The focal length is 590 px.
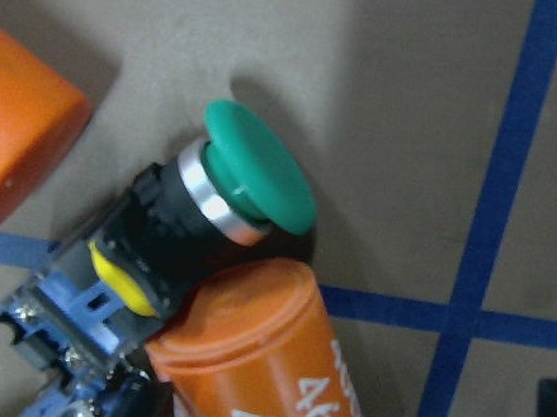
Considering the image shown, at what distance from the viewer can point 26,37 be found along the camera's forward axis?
0.157m

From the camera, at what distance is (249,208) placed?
0.141m

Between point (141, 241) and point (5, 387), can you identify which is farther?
point (5, 387)

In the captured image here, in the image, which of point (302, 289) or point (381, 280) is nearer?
point (302, 289)

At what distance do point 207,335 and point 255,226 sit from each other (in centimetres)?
2.8

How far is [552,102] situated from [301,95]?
6.8 centimetres

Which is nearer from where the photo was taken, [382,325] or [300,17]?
[300,17]

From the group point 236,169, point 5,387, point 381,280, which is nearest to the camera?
point 236,169

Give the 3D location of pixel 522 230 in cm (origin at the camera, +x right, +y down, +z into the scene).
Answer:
(7.0, 0.6, 16.6)

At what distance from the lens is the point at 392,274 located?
174mm

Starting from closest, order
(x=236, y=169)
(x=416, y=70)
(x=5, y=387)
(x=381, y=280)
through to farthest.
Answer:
(x=236, y=169) < (x=416, y=70) < (x=381, y=280) < (x=5, y=387)

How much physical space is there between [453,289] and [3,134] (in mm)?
126

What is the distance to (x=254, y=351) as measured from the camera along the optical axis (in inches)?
5.40

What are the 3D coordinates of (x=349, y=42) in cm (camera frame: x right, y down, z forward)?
(1.9, -4.4, 15.1)

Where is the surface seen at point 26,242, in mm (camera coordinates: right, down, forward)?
(-74, 10, 178)

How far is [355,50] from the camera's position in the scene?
0.498 ft

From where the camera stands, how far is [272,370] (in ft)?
0.456

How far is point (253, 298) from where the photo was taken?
149 mm

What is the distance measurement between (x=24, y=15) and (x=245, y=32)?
2.27 inches

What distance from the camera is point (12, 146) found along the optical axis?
126 mm

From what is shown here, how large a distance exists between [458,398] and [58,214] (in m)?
0.135

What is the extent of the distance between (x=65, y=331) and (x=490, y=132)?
120 mm

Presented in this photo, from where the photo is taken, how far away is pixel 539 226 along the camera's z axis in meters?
0.165
